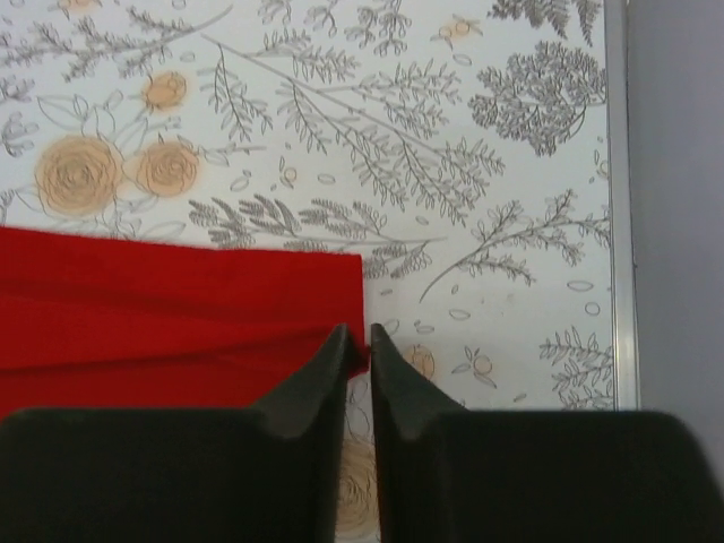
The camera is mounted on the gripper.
<question>How far back from the lens is the surface at [26, 365] in cm? No need to be exact. Tell me briefly.</question>
<answer>About 18 cm from the camera.</answer>
<question>Depth check: which is nearer the camera, the surface at [199, 352] or the surface at [152, 20]? Tell me briefly.</question>
<answer>The surface at [199, 352], by the look of it.</answer>
<question>The surface at [83, 258] and the surface at [310, 468]: which is further from the camera? Tell me briefly.</question>
<answer>The surface at [83, 258], by depth.</answer>
<question>Is the surface at [252, 396] less than 7 cm out from the lens? Return a boolean.</question>
<answer>False</answer>
<question>Guess how far the surface at [17, 154] is from the lens. I need it in cm. No need to be exact. Tell me briefly.</question>
<answer>Depth: 20 cm.</answer>
<question>What is the direct line distance between the surface at [26, 365] and the surface at [199, 352] in cm? No need to be exact. Tell me briefly.</question>
<answer>7 cm</answer>
